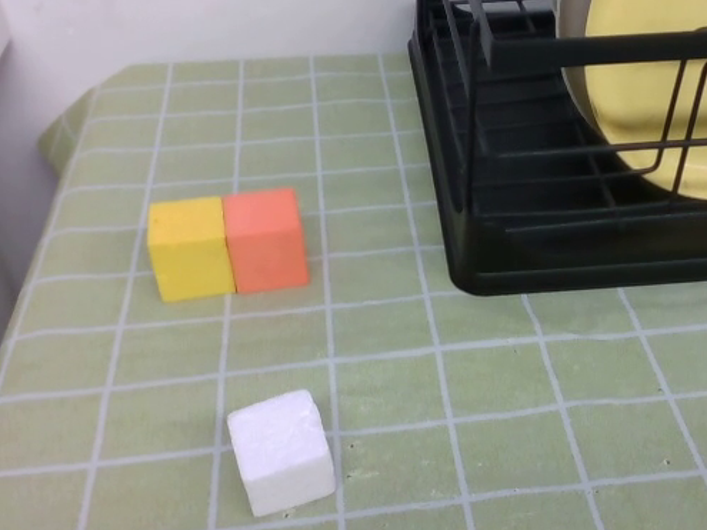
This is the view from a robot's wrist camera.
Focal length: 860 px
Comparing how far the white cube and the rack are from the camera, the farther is the rack.
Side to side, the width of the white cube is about 36 millimetres.
